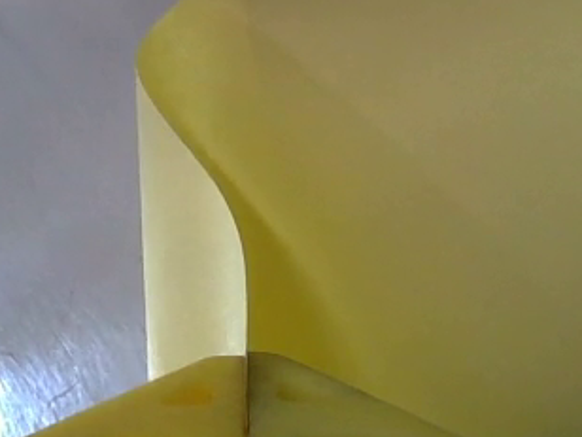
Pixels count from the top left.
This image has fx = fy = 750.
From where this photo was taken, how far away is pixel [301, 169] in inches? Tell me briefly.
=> Roughly 4.7 in.
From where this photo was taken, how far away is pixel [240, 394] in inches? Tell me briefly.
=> Roughly 3.2 in.
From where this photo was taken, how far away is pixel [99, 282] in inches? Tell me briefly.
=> Roughly 6.5 in.
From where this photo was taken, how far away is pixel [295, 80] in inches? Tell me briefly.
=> Roughly 4.7 in.
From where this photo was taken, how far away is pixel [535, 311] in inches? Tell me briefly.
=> Roughly 3.7 in.
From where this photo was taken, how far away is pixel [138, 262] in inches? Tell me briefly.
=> Roughly 6.0 in.
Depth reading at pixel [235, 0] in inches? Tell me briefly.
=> Looks like 5.1 in.
